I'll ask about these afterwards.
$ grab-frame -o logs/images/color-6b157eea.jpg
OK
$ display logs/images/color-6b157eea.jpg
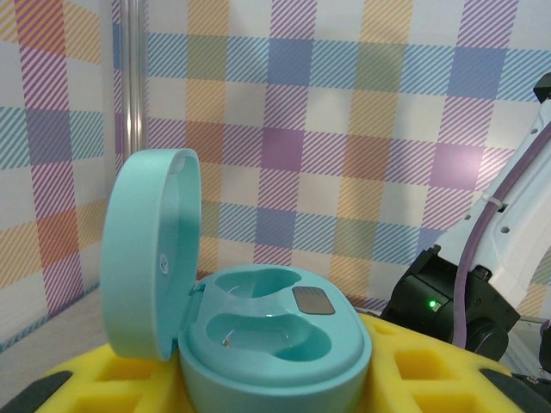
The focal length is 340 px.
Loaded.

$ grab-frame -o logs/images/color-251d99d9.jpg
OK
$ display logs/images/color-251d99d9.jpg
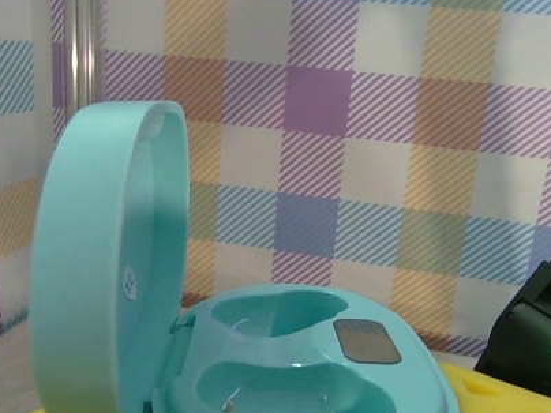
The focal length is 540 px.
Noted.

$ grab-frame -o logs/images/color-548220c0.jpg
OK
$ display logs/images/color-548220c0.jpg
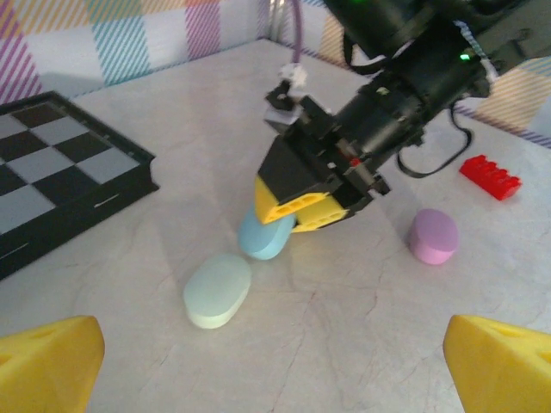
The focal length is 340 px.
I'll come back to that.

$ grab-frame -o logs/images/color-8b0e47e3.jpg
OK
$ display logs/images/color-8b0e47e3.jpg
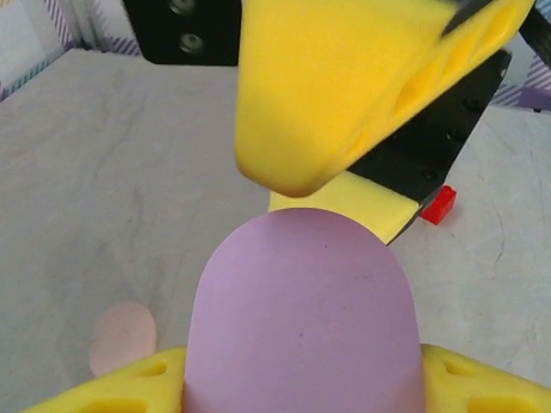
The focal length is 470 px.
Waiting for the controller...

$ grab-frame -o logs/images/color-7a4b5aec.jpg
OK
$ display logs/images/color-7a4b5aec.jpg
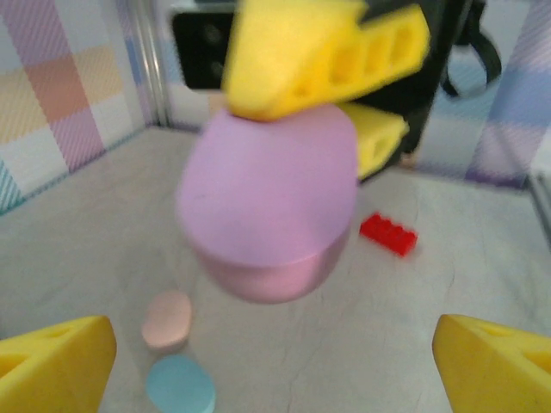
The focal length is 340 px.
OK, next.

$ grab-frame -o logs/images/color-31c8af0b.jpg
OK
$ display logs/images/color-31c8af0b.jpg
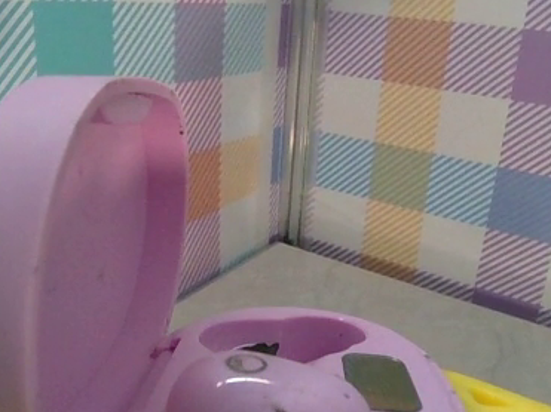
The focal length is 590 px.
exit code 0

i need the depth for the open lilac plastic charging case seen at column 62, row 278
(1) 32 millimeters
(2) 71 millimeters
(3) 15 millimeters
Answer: 2
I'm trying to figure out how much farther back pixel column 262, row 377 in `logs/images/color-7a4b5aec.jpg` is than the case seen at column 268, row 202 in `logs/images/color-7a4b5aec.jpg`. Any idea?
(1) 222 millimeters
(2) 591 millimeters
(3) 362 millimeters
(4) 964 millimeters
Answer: 1
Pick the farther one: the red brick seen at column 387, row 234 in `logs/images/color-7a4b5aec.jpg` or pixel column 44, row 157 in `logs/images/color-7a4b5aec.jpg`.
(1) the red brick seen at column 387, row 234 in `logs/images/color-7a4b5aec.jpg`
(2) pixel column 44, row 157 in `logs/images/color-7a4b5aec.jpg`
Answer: 2
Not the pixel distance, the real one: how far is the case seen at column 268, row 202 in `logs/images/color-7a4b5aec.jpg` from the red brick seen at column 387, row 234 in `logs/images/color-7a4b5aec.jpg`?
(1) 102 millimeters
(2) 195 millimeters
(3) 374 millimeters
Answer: 3
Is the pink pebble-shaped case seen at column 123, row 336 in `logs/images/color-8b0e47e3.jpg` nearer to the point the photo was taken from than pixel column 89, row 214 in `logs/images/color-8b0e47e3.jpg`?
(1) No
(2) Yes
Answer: 2
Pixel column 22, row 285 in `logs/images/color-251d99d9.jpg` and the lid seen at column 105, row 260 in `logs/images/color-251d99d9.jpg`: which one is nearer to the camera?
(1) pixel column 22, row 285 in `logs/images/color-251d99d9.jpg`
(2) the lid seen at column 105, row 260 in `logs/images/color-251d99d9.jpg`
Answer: 2
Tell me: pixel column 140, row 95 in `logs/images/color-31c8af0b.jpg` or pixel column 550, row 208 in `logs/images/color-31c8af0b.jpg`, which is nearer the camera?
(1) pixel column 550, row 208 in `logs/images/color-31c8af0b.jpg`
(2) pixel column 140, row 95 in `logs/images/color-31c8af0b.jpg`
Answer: 2
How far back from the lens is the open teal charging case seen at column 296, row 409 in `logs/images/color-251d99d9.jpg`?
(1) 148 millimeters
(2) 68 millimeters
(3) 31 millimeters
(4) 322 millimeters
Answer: 2
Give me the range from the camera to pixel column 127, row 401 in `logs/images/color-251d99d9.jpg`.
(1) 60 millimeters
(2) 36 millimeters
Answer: 1
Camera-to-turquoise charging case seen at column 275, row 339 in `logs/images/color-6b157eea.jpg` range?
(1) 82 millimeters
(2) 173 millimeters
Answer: 1
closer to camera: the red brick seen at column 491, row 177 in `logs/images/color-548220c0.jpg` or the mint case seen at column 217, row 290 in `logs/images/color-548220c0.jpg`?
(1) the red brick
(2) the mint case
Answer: 2
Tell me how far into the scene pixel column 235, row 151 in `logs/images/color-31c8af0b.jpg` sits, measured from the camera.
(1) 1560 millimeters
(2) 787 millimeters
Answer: 2
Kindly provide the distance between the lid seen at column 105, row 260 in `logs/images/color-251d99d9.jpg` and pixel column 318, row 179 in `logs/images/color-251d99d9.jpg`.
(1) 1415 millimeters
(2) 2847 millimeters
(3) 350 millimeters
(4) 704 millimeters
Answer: 4
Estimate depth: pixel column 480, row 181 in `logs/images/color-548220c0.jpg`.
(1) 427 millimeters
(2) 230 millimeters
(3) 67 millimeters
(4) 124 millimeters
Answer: 1
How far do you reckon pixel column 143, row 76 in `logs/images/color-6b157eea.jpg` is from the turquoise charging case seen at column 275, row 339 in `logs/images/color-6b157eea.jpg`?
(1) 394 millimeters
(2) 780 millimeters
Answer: 2
